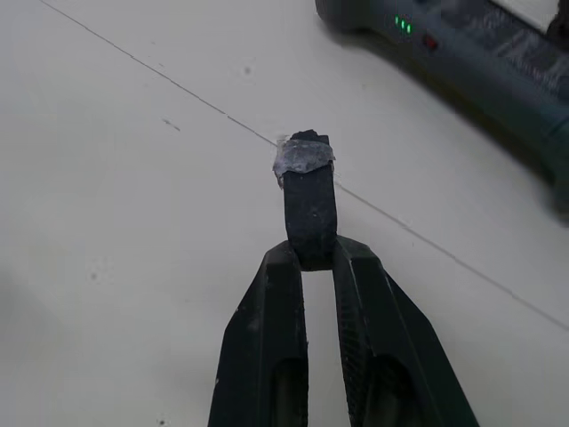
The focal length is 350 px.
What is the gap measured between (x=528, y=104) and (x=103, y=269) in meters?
0.222

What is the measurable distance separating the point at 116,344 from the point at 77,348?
14 millimetres

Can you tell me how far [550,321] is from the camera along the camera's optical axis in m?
0.164

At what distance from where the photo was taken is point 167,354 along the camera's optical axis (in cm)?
13.6

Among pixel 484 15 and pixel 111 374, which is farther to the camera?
pixel 484 15

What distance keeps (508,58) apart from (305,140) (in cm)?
16.6

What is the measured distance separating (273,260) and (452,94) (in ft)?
0.660

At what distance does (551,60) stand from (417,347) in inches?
8.60

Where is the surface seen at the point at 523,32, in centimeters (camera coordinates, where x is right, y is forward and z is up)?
(14.5, 20.7, 10.8)

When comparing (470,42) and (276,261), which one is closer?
(276,261)

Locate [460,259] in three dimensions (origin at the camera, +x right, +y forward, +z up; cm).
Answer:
(9.0, 17.4, -2.3)

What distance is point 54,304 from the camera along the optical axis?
140mm

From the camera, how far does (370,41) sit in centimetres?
23.7

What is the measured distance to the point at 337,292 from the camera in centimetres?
8.5

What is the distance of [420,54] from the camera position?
7.91 inches

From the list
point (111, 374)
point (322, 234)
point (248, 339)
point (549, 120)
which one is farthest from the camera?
point (549, 120)

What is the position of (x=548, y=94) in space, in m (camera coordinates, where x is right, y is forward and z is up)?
(0.143, 0.184, 0.063)

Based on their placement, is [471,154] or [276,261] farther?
[471,154]

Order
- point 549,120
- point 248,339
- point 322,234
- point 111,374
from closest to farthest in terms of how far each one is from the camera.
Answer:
point 248,339 < point 322,234 < point 111,374 < point 549,120

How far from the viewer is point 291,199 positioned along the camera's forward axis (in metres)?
0.095

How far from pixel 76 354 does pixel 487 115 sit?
0.236 meters

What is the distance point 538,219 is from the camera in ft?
0.624

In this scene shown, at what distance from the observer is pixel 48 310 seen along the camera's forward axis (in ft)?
0.455
